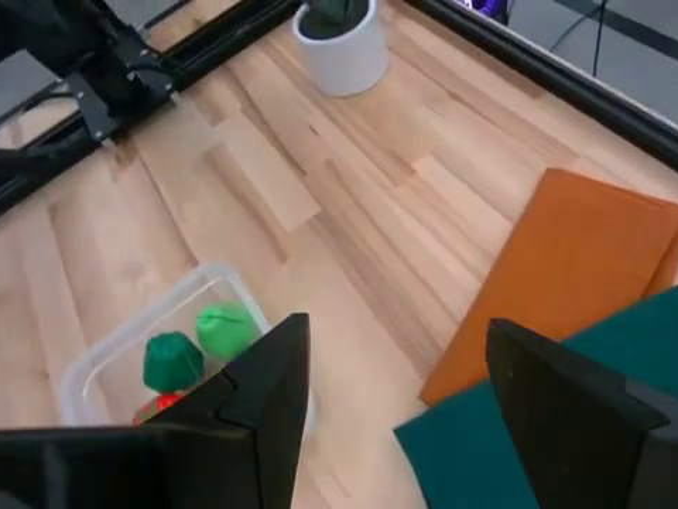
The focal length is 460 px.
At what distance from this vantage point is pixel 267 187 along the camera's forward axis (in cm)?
50.2

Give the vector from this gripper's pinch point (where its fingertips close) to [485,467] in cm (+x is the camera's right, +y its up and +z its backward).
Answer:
(8.3, -12.1, -18.9)

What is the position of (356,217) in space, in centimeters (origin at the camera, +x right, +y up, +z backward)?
(1.8, 3.6, -45.0)

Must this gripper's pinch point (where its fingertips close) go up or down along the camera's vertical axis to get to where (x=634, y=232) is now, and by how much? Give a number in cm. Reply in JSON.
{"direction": "up", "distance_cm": 3.7}

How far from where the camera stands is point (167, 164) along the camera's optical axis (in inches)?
22.28

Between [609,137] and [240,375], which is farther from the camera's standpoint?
[609,137]

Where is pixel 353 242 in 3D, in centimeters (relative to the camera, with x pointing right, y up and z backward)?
(1.4, 1.1, -43.8)

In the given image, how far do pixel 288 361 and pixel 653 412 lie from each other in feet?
0.18

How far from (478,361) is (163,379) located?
247mm

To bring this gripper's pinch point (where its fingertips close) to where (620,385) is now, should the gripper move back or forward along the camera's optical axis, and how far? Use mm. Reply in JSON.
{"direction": "back", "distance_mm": 37}

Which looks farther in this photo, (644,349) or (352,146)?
(352,146)

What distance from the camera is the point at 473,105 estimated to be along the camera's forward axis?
0.48 meters

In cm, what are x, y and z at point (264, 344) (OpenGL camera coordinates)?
(-1.4, -1.7, -8.8)

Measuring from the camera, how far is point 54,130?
0.63m

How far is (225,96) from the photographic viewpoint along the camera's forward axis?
1.958ft

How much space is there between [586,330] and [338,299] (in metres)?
0.20

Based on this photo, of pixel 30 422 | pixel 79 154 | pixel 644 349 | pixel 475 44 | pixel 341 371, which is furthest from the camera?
pixel 79 154

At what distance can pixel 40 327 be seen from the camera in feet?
1.63

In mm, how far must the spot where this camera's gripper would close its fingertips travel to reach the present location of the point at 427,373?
268

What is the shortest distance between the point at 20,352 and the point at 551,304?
1.712ft

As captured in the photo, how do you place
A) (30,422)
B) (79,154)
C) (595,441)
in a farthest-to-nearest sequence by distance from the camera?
(79,154)
(30,422)
(595,441)

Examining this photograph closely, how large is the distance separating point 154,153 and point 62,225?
140 millimetres

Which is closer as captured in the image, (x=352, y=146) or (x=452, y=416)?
(x=452, y=416)

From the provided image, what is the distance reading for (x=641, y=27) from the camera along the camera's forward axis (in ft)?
5.05

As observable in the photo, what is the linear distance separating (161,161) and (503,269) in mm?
423

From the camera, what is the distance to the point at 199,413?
62 millimetres

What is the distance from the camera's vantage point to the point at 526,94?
0.47 meters
